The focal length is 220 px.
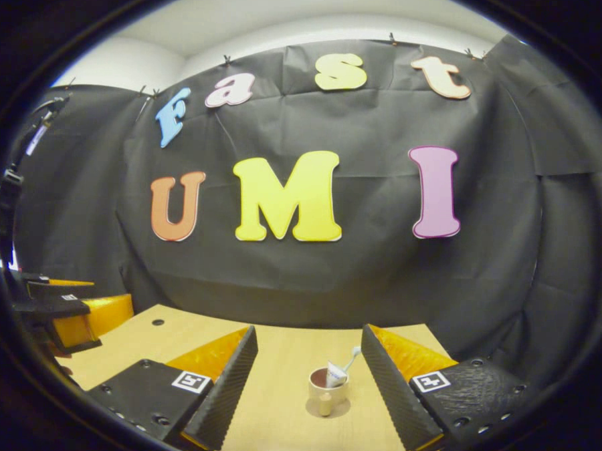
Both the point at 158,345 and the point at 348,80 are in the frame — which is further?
the point at 348,80

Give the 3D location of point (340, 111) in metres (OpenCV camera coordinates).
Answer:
(0.128, -0.451, 0.636)

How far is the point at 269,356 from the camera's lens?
1.609 feet

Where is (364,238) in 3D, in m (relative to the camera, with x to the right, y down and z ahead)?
(0.182, 0.041, 0.599)

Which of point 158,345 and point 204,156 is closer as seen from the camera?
point 158,345

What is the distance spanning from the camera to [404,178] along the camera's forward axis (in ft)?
1.846

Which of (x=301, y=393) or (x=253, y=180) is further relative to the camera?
(x=253, y=180)

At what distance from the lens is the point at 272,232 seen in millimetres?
665

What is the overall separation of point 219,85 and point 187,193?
57.8 cm

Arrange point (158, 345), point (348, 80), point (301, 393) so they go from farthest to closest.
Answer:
point (348, 80) > point (158, 345) > point (301, 393)

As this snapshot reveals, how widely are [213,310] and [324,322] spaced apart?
0.406 metres

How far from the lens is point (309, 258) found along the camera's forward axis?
639mm

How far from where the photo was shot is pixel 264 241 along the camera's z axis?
2.183ft

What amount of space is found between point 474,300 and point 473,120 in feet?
2.329

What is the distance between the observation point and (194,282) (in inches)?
27.07

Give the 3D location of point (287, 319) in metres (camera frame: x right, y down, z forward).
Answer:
(-0.050, 0.356, 0.657)

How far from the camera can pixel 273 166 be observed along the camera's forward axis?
67.1 cm

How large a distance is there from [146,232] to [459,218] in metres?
1.166

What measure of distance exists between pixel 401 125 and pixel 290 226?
0.524m

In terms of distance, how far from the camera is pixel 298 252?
0.646 metres

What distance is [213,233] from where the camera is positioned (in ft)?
2.267

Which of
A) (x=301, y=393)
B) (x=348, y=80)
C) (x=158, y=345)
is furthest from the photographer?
(x=348, y=80)

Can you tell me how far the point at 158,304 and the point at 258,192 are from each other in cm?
73.1
